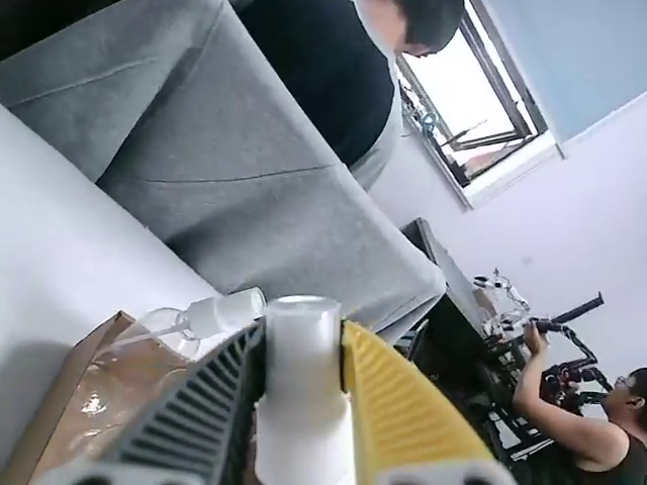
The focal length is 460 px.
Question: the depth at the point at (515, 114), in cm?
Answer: 197.5

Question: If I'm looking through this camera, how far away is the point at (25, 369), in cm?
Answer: 30.0

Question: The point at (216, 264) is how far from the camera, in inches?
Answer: 20.5

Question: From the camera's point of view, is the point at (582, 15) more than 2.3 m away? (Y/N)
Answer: N

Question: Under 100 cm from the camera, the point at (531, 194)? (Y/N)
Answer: N

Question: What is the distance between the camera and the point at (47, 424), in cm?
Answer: 26.5

